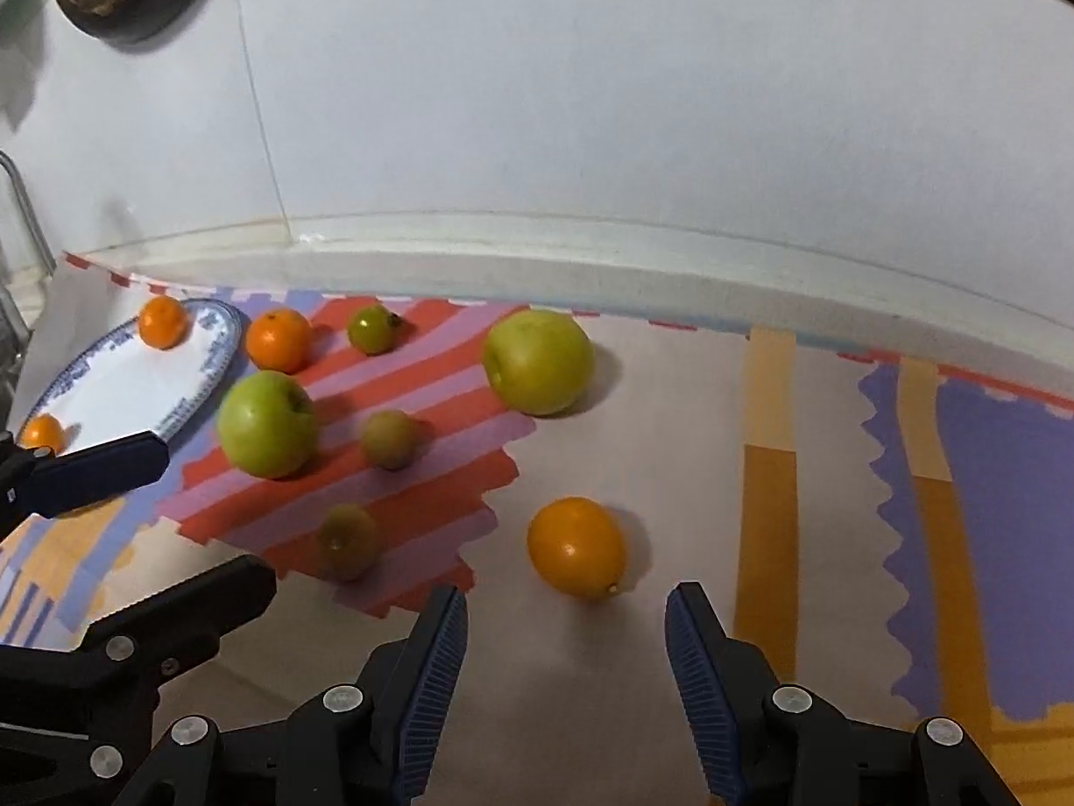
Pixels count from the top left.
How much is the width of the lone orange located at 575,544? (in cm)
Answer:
Around 3.8 cm across.
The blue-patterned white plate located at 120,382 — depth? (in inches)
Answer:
Close to 12.0 in.
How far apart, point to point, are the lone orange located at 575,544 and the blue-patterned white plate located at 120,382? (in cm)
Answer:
Somewhere around 37.2 cm.
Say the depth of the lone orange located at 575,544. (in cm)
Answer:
Close to 17.9 cm.
